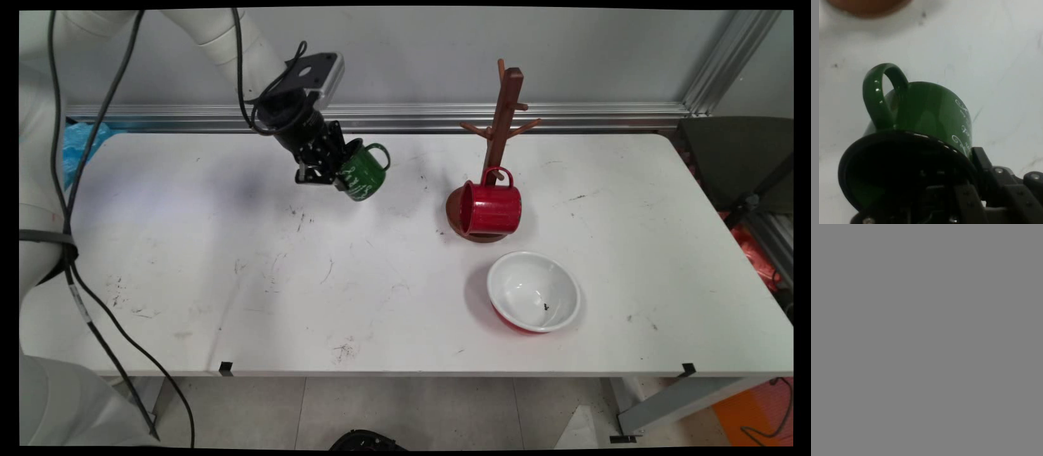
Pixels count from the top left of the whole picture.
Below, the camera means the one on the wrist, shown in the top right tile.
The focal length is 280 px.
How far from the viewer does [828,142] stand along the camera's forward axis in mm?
349

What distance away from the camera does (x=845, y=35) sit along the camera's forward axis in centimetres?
35.9

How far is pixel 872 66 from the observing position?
351 millimetres

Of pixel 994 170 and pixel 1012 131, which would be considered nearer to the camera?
pixel 994 170

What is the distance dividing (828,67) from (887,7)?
0.107 m

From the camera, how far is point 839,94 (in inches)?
13.87

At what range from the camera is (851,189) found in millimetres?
154

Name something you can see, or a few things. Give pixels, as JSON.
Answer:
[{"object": "green mug", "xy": [926, 112]}]

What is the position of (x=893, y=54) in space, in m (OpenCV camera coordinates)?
(-0.046, -0.072, 0.349)

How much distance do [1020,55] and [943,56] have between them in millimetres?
88

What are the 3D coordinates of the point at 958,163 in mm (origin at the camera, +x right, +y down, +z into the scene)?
(13, 25, 140)

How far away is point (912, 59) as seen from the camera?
34.6 cm

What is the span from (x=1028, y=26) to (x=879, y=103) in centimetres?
26.4

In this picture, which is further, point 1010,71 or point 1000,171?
point 1010,71

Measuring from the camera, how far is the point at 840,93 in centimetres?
35.2

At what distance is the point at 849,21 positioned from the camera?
0.360m

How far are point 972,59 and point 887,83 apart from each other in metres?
0.106
